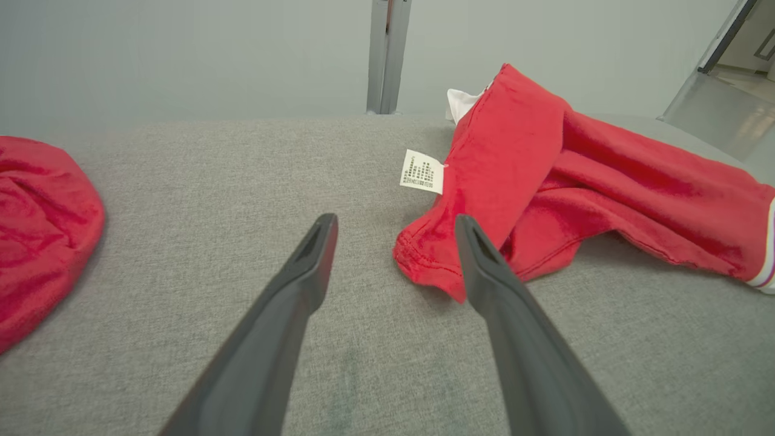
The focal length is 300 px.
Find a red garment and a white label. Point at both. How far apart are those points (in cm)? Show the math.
Red garment: pixel (560, 179), depth ≈ 23.4 cm
White label: pixel (424, 170), depth ≈ 20.0 cm
Offset across the image ≈ 11.4 cm
Depth offset = 23.4 - 20.0 = 3.4 cm
Distance = sqrt(offset across the image^2 + depth offset^2) = sqrt(11.4^2 + 3.4^2) = 11.9 cm
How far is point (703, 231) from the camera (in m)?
0.22
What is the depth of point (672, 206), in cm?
23.1
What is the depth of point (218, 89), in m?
0.59
